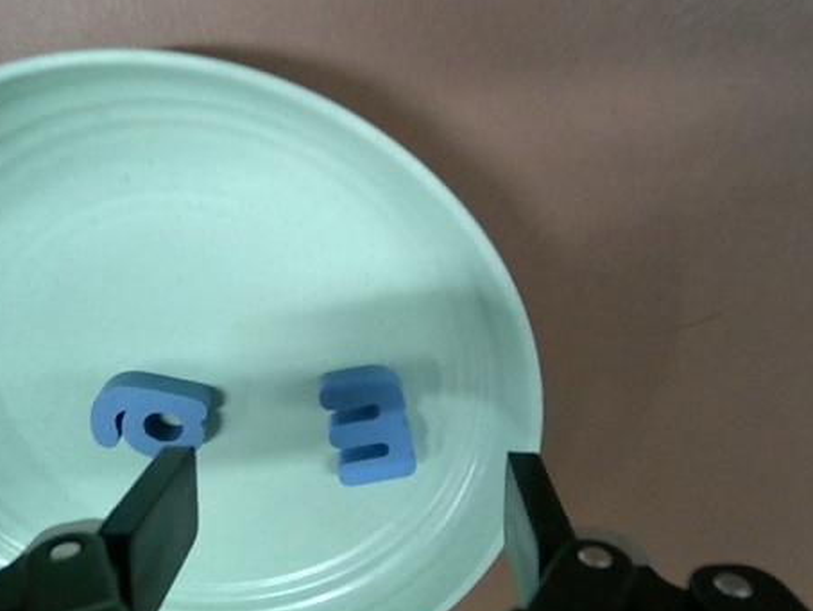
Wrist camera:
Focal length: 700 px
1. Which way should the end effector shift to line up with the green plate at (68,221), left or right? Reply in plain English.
To reach the green plate, the hand has to go left.
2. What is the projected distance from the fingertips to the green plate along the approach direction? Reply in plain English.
Along the gripper's pointing direction, the green plate lies ahead of the fingertips by 2.9 centimetres.
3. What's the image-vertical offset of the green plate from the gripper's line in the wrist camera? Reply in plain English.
Seen from the wrist camera, the green plate sits off the gripper axis vertically, at 6.4 centimetres up.
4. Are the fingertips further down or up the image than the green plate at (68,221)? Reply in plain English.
The fingertips are further down in the image.
